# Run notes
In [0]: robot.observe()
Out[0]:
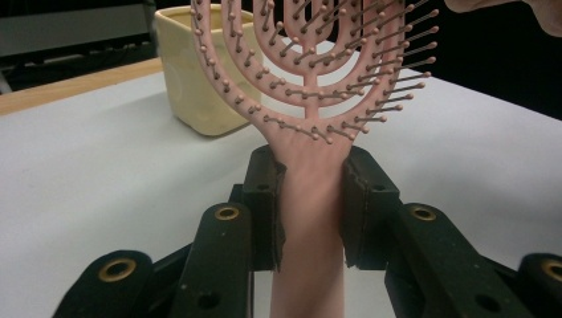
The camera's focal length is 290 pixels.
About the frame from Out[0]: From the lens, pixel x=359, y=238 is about 0.079 meters away.
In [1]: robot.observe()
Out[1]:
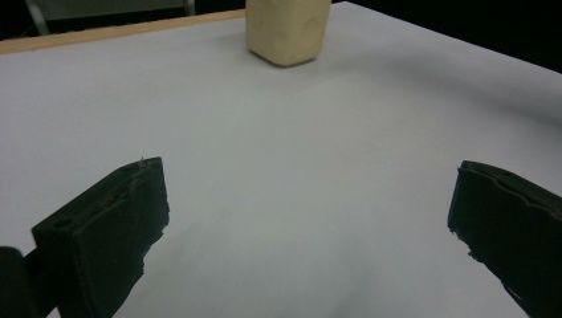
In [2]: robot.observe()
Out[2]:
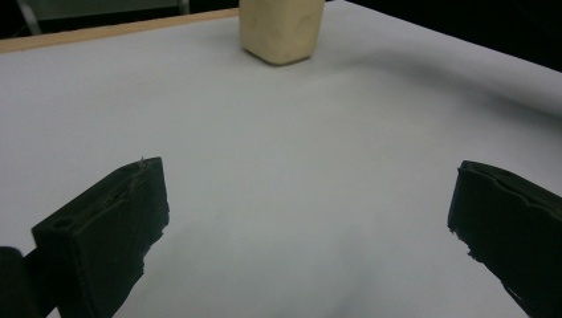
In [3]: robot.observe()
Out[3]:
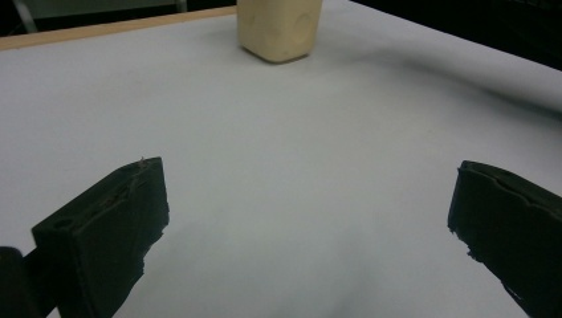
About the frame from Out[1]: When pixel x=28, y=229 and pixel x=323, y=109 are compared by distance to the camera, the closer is pixel x=28, y=229.
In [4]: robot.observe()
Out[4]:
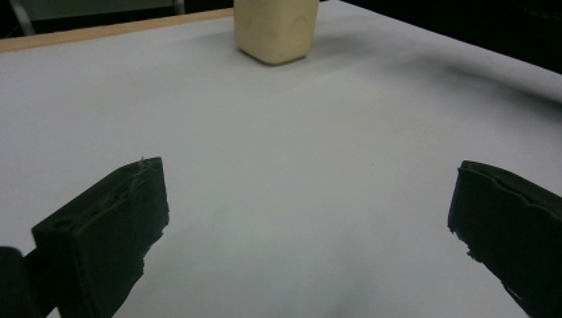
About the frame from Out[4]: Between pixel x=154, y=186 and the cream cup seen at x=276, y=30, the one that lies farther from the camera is the cream cup seen at x=276, y=30.
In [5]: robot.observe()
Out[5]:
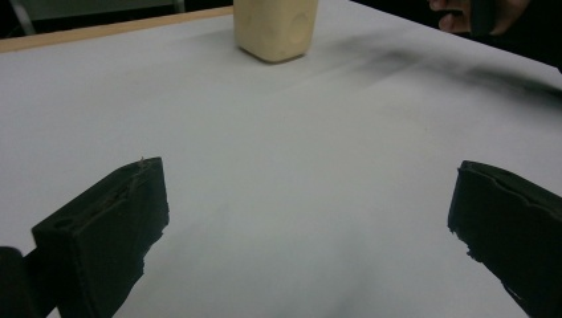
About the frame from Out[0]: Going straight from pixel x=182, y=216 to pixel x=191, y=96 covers 0.118 meters.
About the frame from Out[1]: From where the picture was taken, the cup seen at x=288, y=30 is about 0.324 meters away.
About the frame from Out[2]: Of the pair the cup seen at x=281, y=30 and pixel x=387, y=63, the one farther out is pixel x=387, y=63.
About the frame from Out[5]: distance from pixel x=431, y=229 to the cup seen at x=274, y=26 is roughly 0.259 meters
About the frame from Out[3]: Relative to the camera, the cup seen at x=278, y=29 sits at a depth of 0.323 meters.
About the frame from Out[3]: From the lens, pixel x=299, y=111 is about 0.285 meters away.
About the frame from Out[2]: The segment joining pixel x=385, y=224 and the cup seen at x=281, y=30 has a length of 0.239 meters.
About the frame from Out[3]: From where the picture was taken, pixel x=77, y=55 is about 0.318 meters away.
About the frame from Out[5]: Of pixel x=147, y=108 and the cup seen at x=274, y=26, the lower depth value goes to pixel x=147, y=108.
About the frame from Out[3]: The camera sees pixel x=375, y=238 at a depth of 0.184 meters.
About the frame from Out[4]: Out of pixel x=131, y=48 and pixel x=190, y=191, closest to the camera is pixel x=190, y=191.
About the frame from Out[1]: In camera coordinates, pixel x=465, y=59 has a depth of 0.460 meters.
